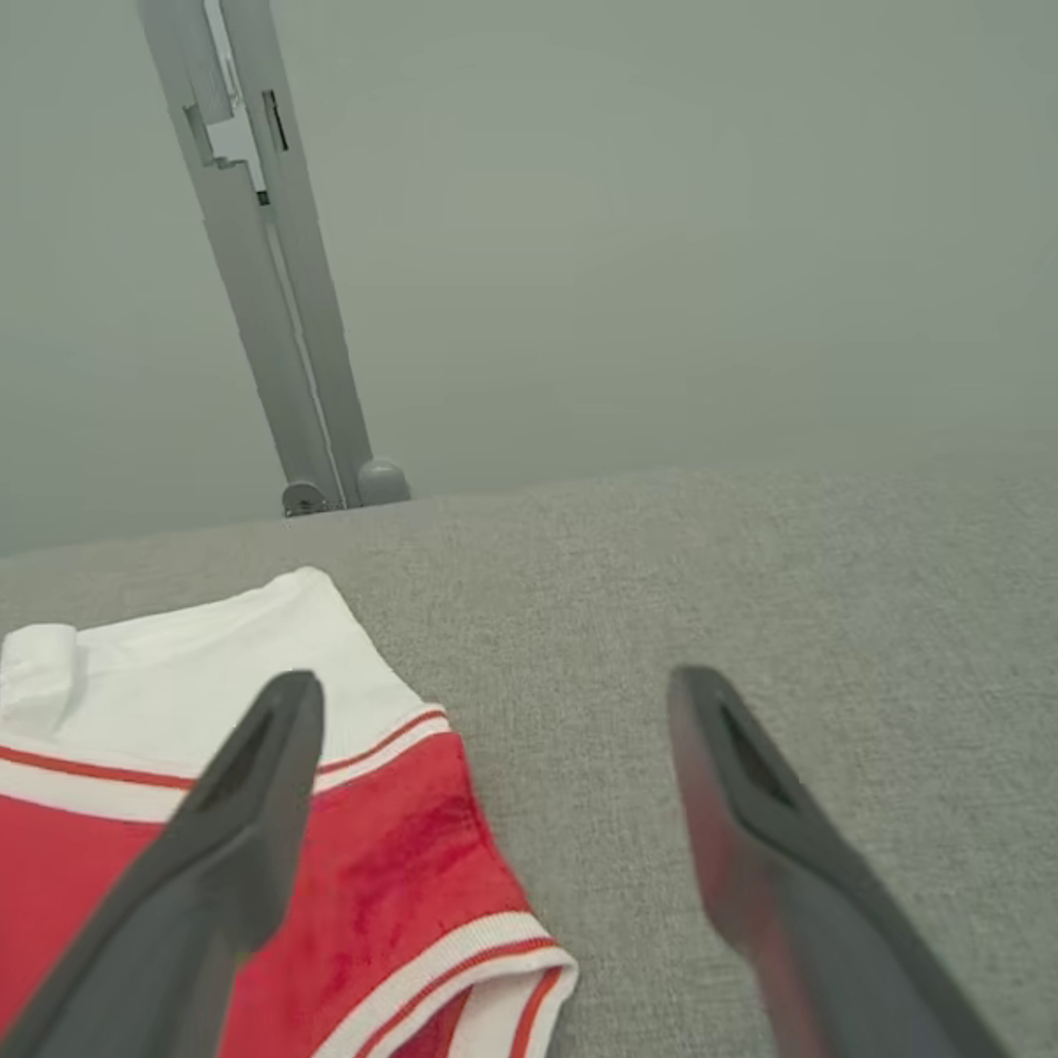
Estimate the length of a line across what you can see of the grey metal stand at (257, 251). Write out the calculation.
Real size ≈ 7.0 cm
Endpoints: (218, 263), (321, 233)
Size in the image = √((321 − 218)² + (263 − 233)²) = 107 px
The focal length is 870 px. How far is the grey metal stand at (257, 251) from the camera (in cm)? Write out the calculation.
Depth = focal length × real size / size in the image = 870 × 7.0 / 107 = 56.9 cm
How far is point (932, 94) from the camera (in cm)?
48.4
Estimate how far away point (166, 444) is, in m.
0.634
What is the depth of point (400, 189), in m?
0.530
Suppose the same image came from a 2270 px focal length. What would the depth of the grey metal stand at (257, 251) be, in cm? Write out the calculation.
Depth = focal length × real size / size in the image = 2270 × 7.0 / 107 = 148.5 cm
